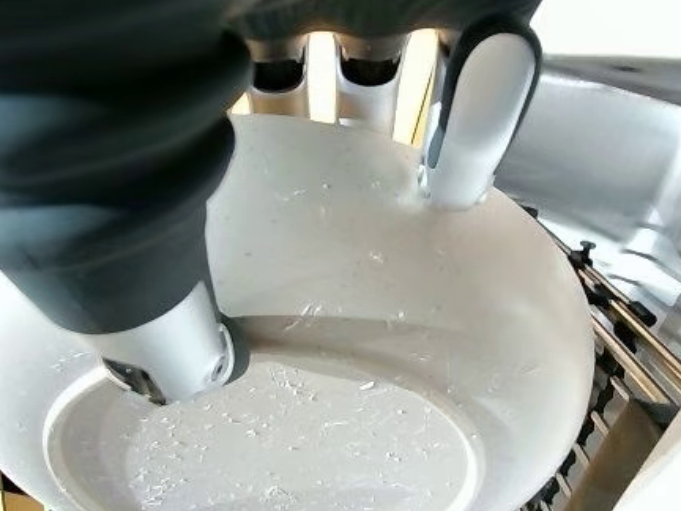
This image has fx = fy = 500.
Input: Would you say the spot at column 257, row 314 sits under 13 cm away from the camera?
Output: yes
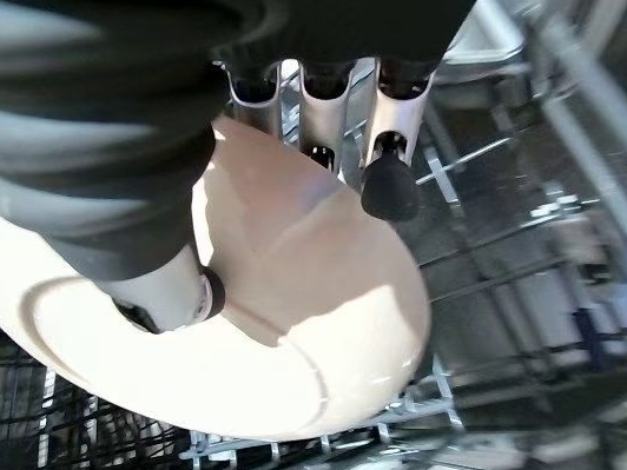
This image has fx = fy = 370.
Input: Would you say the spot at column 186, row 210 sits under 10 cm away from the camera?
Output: yes
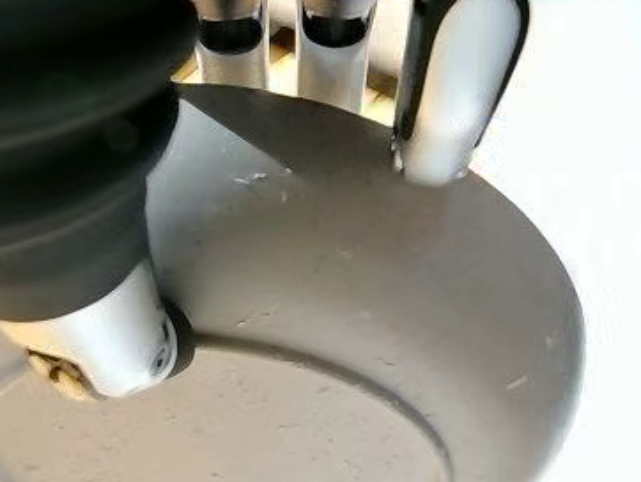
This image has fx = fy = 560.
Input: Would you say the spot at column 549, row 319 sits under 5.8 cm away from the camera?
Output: no
